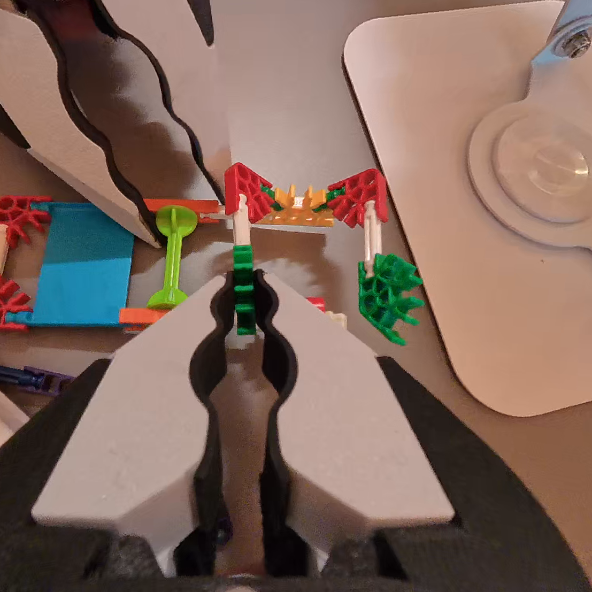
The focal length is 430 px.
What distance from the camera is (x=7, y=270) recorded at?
0.177 meters

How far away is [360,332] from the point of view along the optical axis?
202 millimetres

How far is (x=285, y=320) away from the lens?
4.20 inches

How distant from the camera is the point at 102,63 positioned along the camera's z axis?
22.1 cm

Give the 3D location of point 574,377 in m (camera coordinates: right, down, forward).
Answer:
(0.125, 0.038, 0.213)

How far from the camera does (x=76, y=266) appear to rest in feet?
0.580

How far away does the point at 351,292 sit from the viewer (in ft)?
0.682

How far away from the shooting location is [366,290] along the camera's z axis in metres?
0.164

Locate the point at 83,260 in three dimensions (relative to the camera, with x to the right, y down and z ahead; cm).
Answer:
(-9.4, -1.5, 17.8)

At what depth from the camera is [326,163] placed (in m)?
0.228
